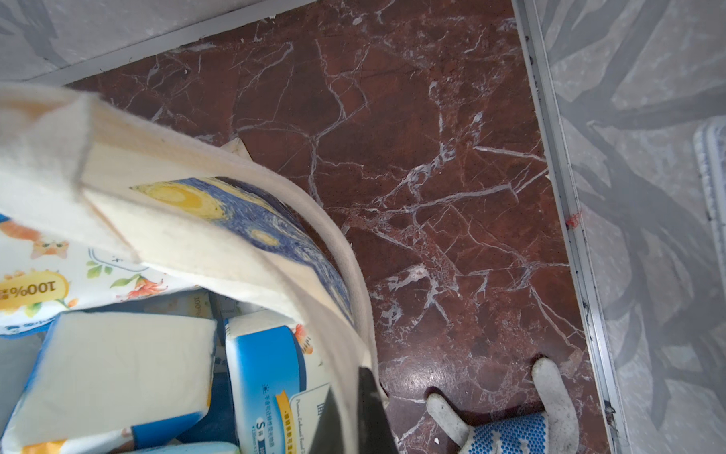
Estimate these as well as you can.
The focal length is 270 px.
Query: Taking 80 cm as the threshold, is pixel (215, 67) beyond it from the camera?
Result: No
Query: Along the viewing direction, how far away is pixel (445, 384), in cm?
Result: 34.4
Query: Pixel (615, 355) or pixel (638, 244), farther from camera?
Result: pixel (615, 355)
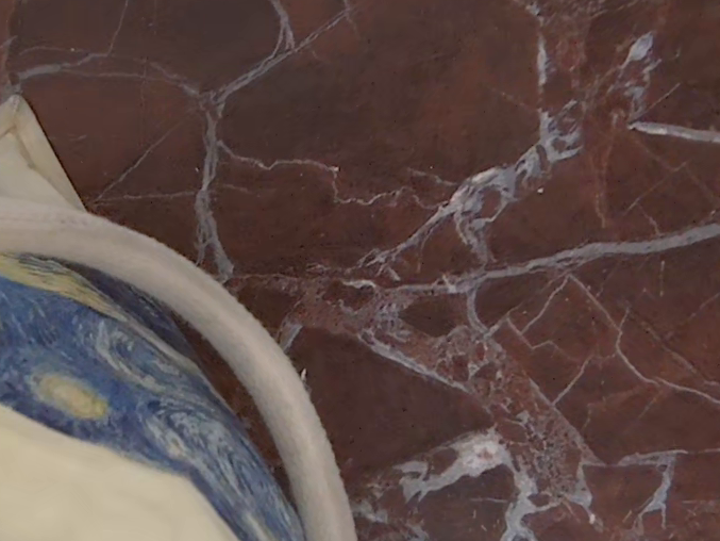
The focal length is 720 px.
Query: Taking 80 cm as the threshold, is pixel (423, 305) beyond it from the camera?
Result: No
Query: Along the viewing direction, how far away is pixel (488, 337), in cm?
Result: 34.7
